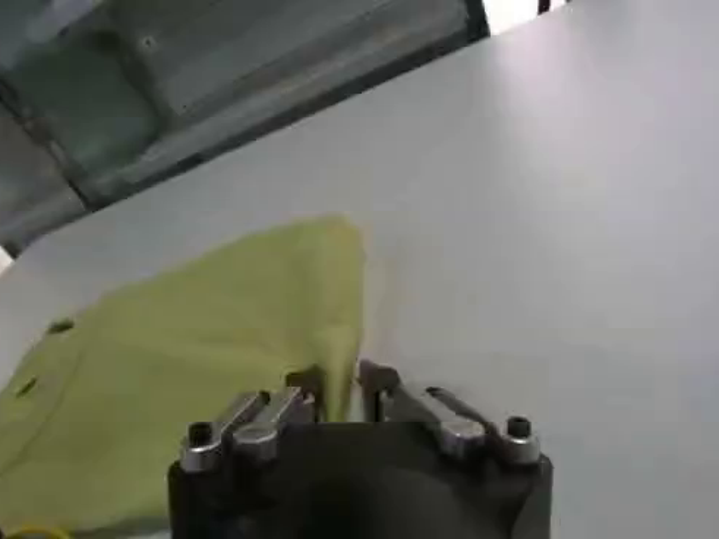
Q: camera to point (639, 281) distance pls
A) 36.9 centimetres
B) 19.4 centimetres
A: B)
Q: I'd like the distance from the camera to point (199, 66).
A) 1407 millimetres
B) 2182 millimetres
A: A)
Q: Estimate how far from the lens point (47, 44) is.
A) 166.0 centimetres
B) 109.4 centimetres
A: B)
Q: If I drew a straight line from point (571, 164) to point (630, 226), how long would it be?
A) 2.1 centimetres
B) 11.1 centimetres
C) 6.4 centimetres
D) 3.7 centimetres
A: C)
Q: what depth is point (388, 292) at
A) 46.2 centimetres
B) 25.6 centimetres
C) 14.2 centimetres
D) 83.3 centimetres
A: B)
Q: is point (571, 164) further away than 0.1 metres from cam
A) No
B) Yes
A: B)
